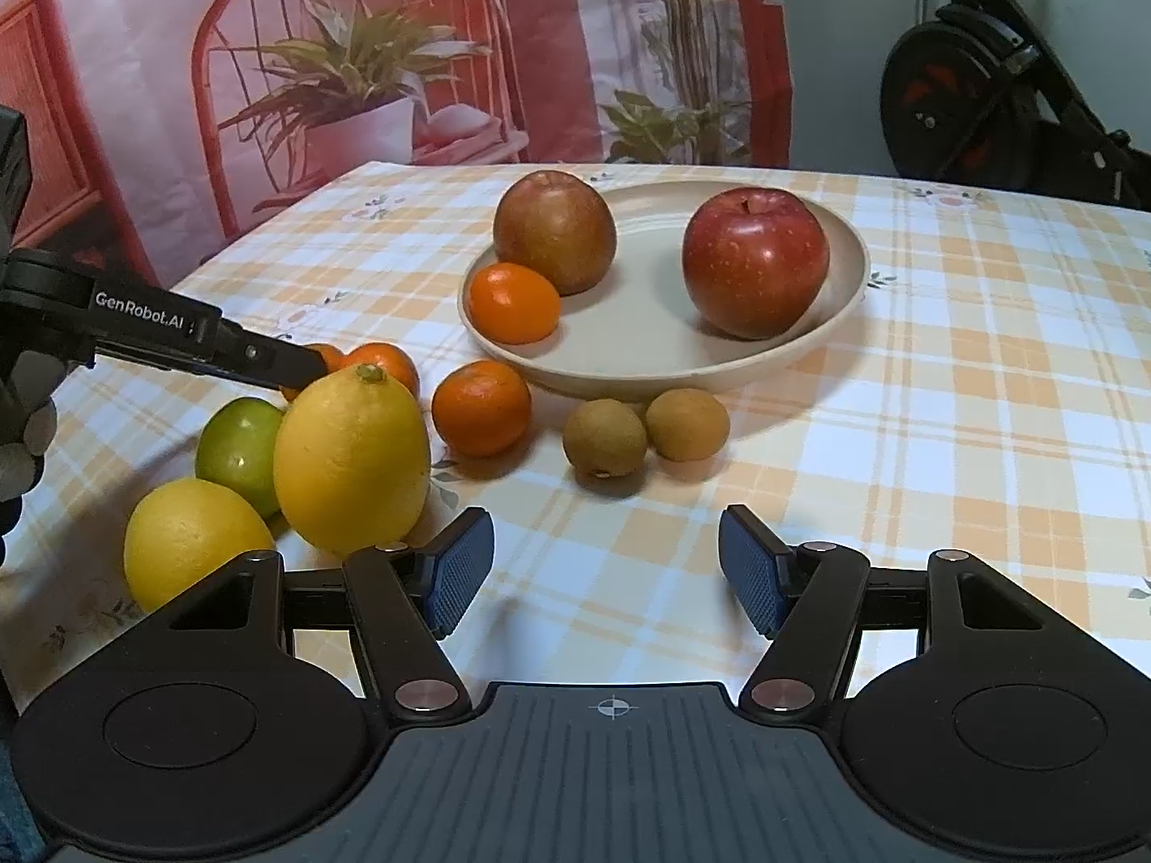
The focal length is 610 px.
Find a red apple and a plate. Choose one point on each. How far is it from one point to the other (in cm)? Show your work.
Red apple: at (753, 242), depth ≈ 21.9 cm
Plate: at (631, 338), depth ≈ 27.2 cm
Offset across the image ≈ 5.5 cm
Depth offset = 27.2 - 21.9 = 5.3 cm
Straight-line distance = √(offset across the image² + depth offset²) = √(5.5² + 5.3²) = 7.6 cm
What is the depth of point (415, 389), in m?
0.26
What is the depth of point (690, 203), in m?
0.36
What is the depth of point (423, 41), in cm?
64.9
